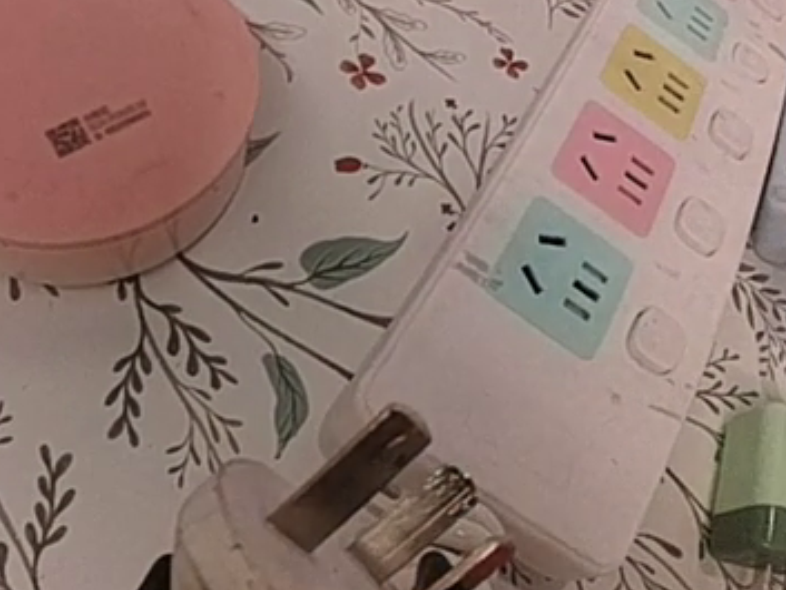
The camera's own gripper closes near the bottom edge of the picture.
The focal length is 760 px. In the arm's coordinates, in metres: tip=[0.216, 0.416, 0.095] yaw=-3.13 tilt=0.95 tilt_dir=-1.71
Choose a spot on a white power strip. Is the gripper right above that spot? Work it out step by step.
White power strip: pixel (548, 346)
Spot straight below the gripper: (301, 588)
Offset right in the picture ≈ 0.073 m
Offset up in the picture ≈ 0.052 m
Picture right, in the arm's axes = (cos(yaw), sin(yaw)) = (cos(-3.13), sin(-3.13)) = (-1.000, -0.012)
Picture up, in the arm's axes = (-sin(yaw), cos(yaw)) = (0.012, -1.000)
Move = offset right × picture right + offset up × picture up = 0.073 × (-1.000, -0.012) + 0.052 × (0.012, -1.000) = (-0.072, -0.053) m
Goal = tip + move = (0.216, 0.416) + (-0.072, -0.053) = (0.144, 0.363) m
Length of the move = √((-0.072)² + (-0.053)²) = 0.089 m
Lined up (within 0.02 m)? 0.089 ≥ 0.02, so no
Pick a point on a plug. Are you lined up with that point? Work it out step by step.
Plug: pixel (782, 517)
Spot straight below the gripper: (301, 588)
Offset right in the picture ≈ 0.144 m
Offset up in the picture ≈ 0.001 m
Picture right, in the arm's axes = (cos(yaw), sin(yaw)) = (cos(-3.13), sin(-3.13)) = (-1.000, -0.012)
Picture up, in the arm's axes = (-sin(yaw), cos(yaw)) = (0.012, -1.000)
Move = offset right × picture right + offset up × picture up = 0.144 × (-1.000, -0.012) + 0.001 × (0.012, -1.000) = (-0.144, -0.003) m
Goal = tip + move = (0.216, 0.416) + (-0.144, -0.003) = (0.072, 0.413) m
Length of the move = √((-0.144)² + (-0.003)²) = 0.144 m
Lined up (within 0.02 m)? 0.144 ≥ 0.02, so no
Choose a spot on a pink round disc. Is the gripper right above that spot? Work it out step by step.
Pink round disc: pixel (74, 94)
Spot straight below the gripper: (301, 588)
Offset right in the picture ≈ -0.045 m
Offset up in the picture ≈ 0.116 m
Picture right, in the arm's axes = (cos(yaw), sin(yaw)) = (cos(-3.13), sin(-3.13)) = (-1.000, -0.012)
Picture up, in the arm's axes = (-sin(yaw), cos(yaw)) = (0.012, -1.000)
Move = offset right × picture right + offset up × picture up = -0.045 × (-1.000, -0.012) + 0.116 × (0.012, -1.000) = (0.046, -0.115) m
Goal = tip + move = (0.216, 0.416) + (0.046, -0.115) = (0.262, 0.301) m
Length of the move = √(0.046² + (-0.115)²) = 0.124 m
Lined up (within 0.02 m)? 0.124 ≥ 0.02, so no
